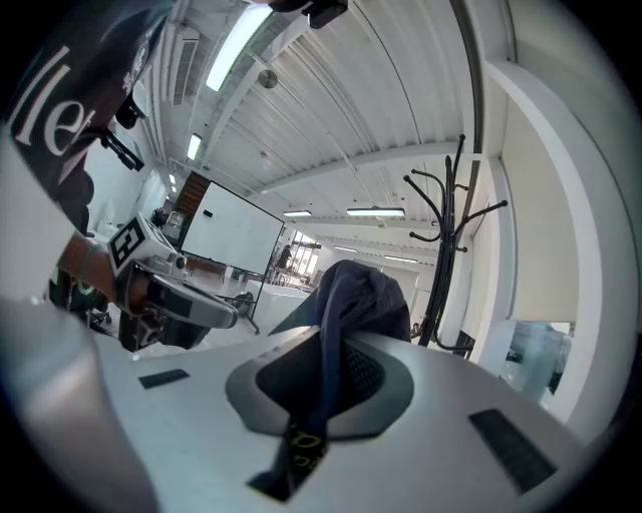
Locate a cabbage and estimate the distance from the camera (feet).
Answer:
I can't spot any cabbage.
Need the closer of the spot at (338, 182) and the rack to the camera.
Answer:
The rack sits closer.
